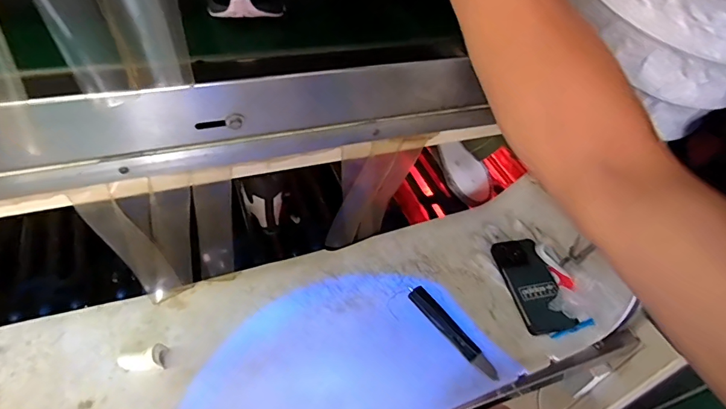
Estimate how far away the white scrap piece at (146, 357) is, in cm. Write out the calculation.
Opposite edges: (117, 357), (168, 351)
Real span across the line of sight ≈ 6.6 cm
Apparent span = √((168 − 117)² + (357 − 351)²) = 51 px
Focal length ≈ 440 px
Depth = focal length × real span ÷ apparent span = 440 × 6.6 ÷ 51 = 56.9 cm
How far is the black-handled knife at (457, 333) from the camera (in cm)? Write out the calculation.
Opposite edges: (412, 289), (497, 380)
Real span across the line of sight ≈ 18.4 cm
Apparent span = √((497 − 412)² + (380 − 289)²) = 125 px
Depth = focal length × real span ÷ apparent span = 440 × 18.4 ÷ 125 = 64.8 cm
